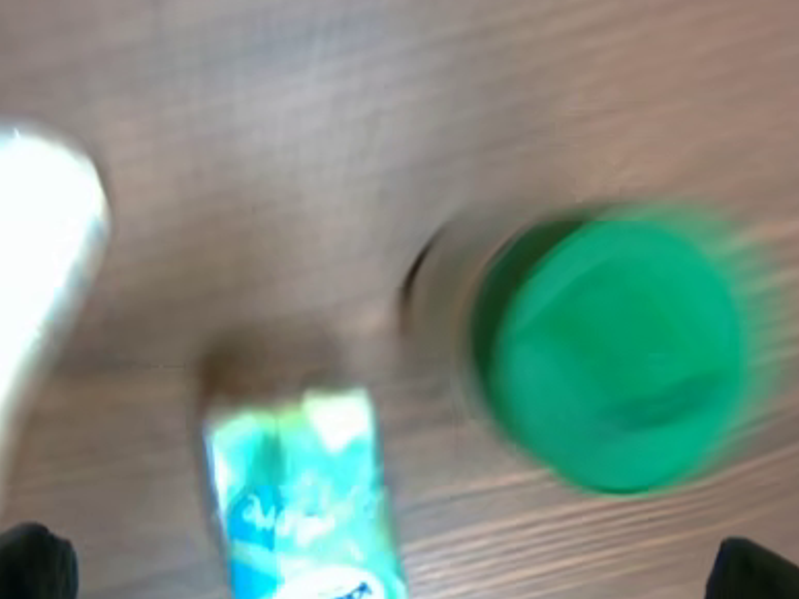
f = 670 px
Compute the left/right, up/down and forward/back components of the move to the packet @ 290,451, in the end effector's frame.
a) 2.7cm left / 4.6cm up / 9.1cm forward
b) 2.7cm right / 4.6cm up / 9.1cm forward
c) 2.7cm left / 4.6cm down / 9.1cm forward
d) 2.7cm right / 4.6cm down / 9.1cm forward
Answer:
c
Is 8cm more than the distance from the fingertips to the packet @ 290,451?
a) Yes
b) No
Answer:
b
